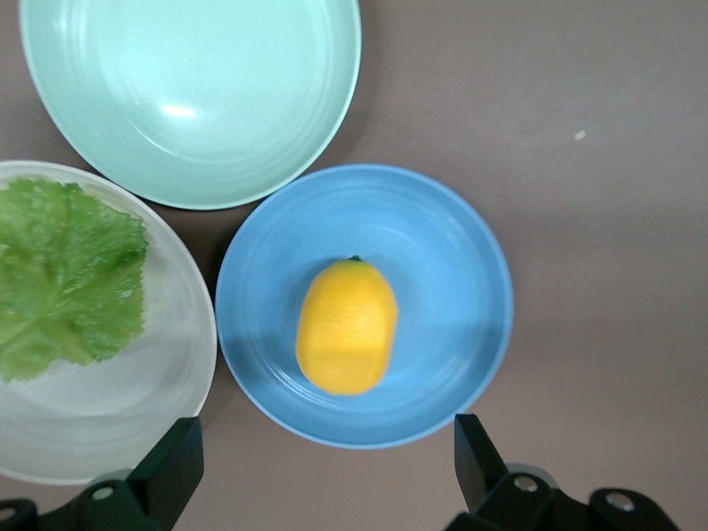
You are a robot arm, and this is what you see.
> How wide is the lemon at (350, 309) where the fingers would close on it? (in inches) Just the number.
2.3
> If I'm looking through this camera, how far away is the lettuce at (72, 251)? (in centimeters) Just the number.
25.9
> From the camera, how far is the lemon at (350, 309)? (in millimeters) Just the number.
250
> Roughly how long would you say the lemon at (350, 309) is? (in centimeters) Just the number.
8.6
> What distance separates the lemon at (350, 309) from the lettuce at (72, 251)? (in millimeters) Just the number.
173
